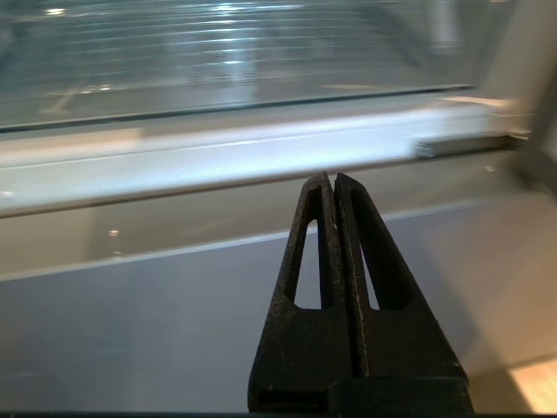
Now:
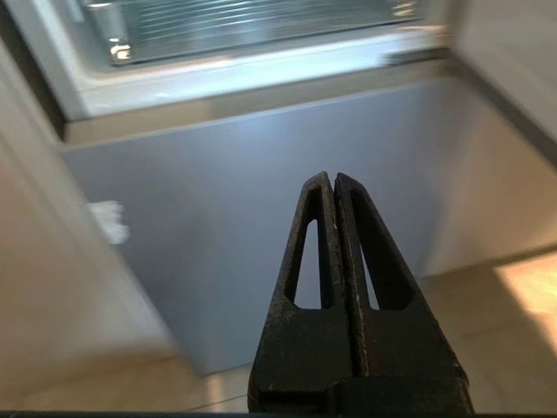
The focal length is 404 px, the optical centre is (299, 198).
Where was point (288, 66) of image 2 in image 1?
[249, 153]
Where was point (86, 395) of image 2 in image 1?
out of view
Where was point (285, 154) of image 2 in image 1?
[235, 304]
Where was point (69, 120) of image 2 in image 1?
out of view
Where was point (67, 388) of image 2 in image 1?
out of view
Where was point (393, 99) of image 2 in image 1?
[429, 223]
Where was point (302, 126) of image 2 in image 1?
[267, 266]
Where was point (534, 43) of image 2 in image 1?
out of view
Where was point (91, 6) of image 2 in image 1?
out of view
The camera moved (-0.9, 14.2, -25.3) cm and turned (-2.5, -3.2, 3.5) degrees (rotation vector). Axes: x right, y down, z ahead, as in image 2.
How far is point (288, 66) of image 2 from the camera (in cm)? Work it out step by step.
Match in image 1: (249, 153)
Lens distortion: small
Without the rotation = (249, 153) rotated by (2.5, 3.2, -3.5) degrees = (268, 138)
Parallax in y = 138 - 66 = 72 px
Pixels from centre = 138 - 198 = -60 px
Depth = (focal length · move down - pixels from centre · move ahead) / parallax = (404 · 14.2 - (-60) · (-25.3)) / 72 = (5736.8 - 1518) / 72 = 4218.8 / 72 = 58.6 cm
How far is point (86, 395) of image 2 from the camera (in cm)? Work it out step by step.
Match in image 1: out of view, so can't triangulate
Depth by eye ≈ 107.3 cm
